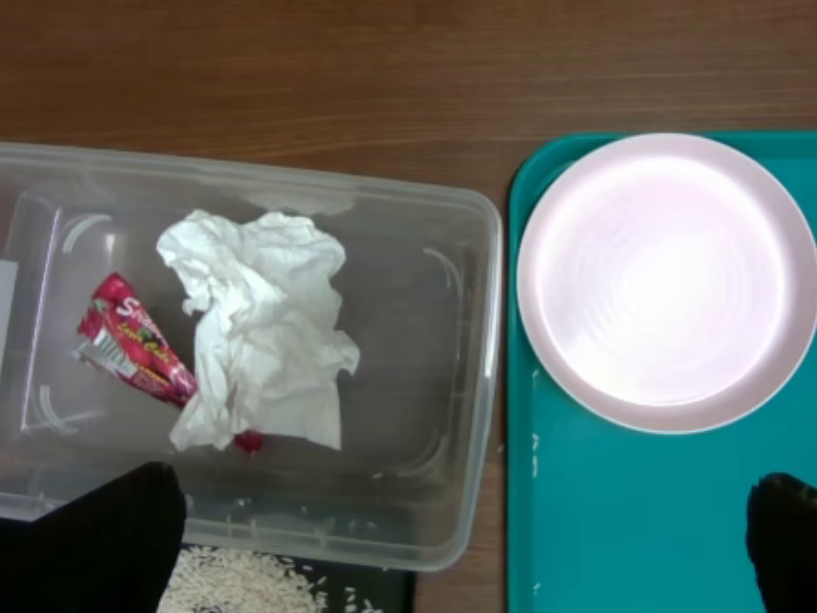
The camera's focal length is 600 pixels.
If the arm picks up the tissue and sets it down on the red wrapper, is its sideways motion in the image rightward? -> no
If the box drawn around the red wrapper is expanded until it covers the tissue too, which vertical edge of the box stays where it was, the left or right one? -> left
